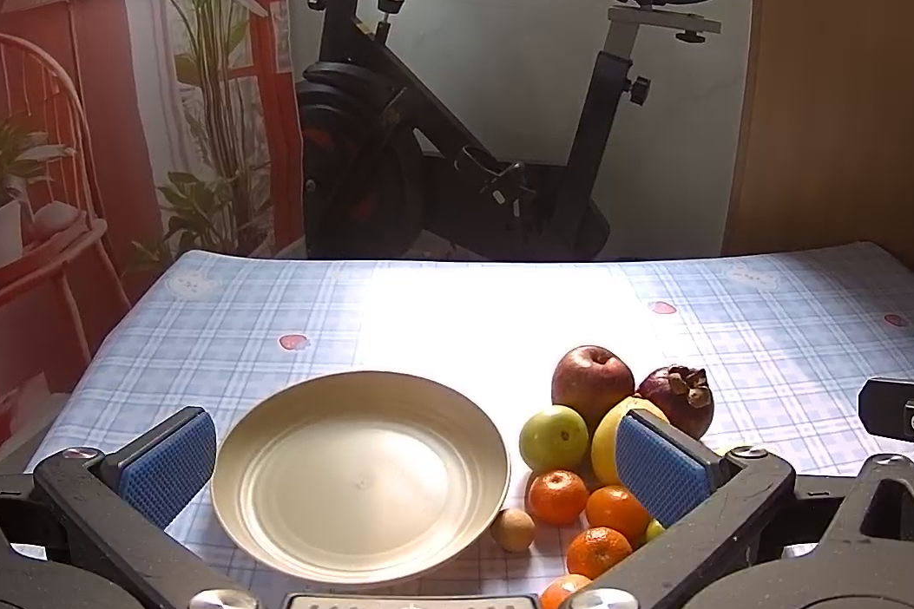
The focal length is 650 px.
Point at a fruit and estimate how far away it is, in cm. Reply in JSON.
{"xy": [554, 439], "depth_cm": 40.0}
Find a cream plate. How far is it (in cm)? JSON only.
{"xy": [356, 478], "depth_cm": 42.2}
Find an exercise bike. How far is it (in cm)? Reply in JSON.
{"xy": [375, 188], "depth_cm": 141.8}
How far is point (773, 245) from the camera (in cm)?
77.0
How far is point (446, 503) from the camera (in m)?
0.397
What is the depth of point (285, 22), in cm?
121.1
